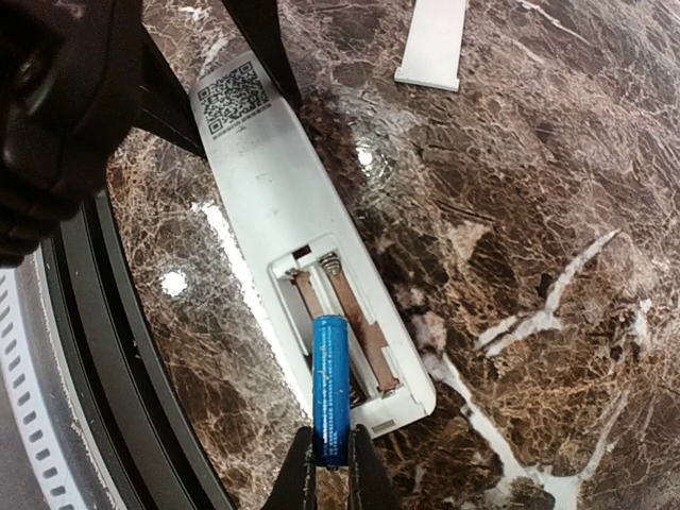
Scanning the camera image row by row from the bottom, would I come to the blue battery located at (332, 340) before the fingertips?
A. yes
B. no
B
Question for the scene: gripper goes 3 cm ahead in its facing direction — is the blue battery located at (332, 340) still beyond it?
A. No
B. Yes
A
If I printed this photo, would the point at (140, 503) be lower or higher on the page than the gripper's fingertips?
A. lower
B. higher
A
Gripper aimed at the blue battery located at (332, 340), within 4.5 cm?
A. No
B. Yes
B
